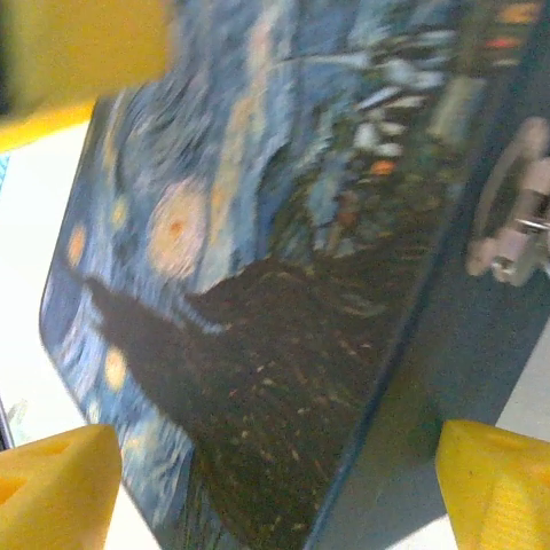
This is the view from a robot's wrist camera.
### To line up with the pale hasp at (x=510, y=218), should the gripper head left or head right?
right

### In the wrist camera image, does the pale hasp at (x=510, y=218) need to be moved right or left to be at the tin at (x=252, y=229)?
left

